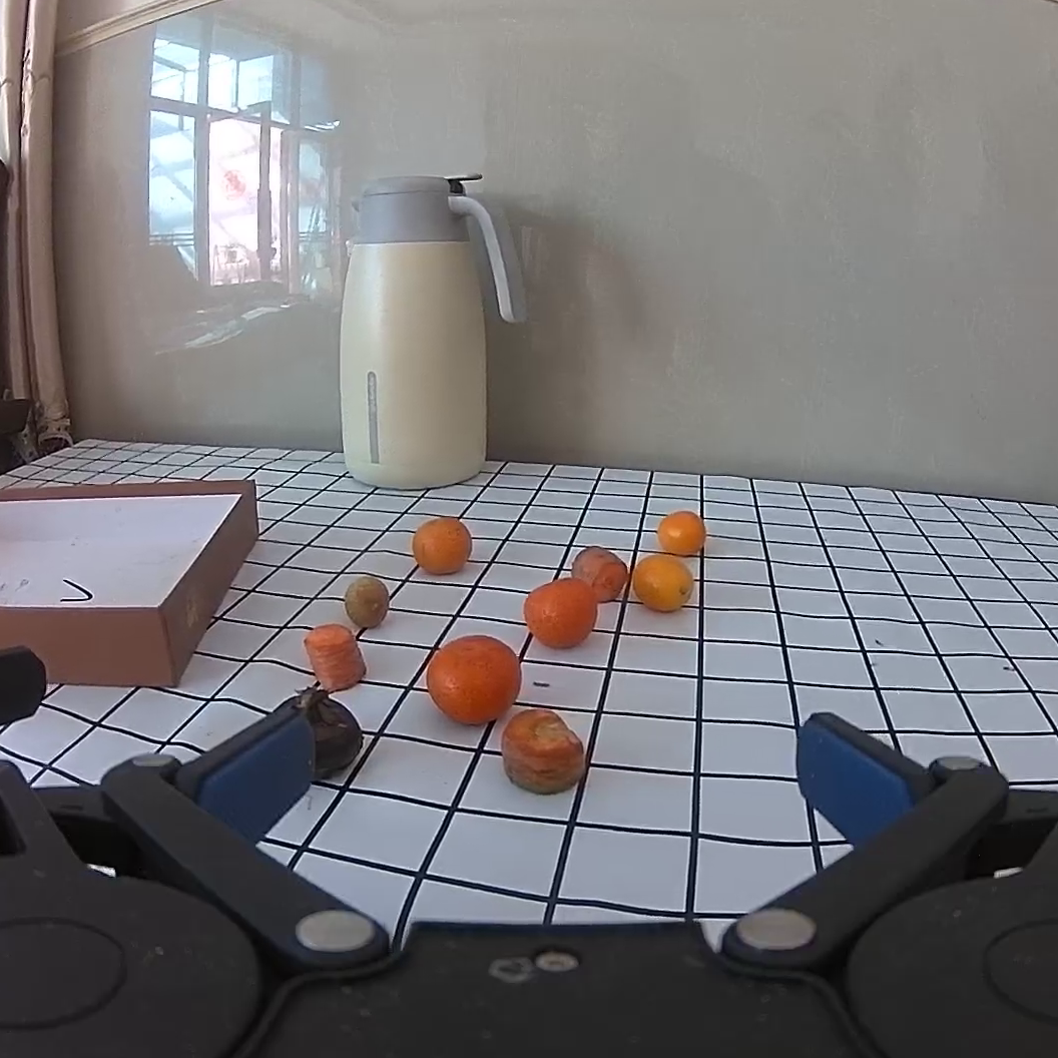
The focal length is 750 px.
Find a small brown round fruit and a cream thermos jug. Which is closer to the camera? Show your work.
Small brown round fruit: at (545, 758), depth ~ 28.6 cm
Cream thermos jug: at (412, 297), depth ~ 59.3 cm
Depths: 28.6 < 59.3
Closer: small brown round fruit
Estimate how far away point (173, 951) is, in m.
0.05
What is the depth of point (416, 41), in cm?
63.2
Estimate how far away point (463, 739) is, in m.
0.33
